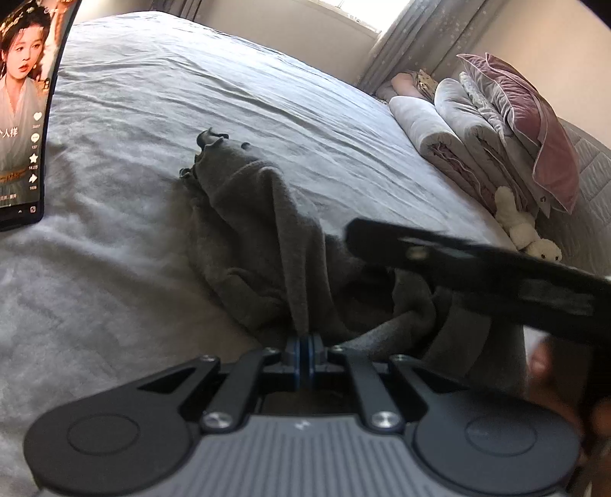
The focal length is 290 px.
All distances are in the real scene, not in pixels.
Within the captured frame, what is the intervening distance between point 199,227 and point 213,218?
0.44 inches

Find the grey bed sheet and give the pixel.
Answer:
(153,96)

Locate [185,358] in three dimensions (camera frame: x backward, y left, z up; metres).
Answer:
(-0.130, 0.059, -0.045)

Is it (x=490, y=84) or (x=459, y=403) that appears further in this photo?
(x=490, y=84)

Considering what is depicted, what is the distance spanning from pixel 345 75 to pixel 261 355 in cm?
252.5

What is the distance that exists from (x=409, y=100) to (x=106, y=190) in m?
1.208

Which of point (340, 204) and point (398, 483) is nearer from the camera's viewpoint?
point (398, 483)

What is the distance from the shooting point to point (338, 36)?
5.734ft

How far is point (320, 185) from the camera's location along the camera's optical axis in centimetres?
31.4

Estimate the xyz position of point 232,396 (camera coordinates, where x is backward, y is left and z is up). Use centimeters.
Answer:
(-7.3, 2.0, -3.6)

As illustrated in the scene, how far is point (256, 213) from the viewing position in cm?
16.3

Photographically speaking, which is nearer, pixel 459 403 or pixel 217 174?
pixel 459 403

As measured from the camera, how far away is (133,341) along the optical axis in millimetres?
121

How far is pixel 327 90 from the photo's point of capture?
2.673 feet

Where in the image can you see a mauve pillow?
[535, 122]

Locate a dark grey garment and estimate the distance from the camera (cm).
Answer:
(248, 229), 16.2 cm

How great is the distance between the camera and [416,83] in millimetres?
1583

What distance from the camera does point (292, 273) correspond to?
14.7 cm

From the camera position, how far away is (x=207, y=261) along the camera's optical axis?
158 millimetres

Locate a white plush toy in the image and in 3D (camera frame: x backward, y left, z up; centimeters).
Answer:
[523, 229], at (-66.2, -66.3, 11.7)

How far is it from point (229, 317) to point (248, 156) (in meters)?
0.097
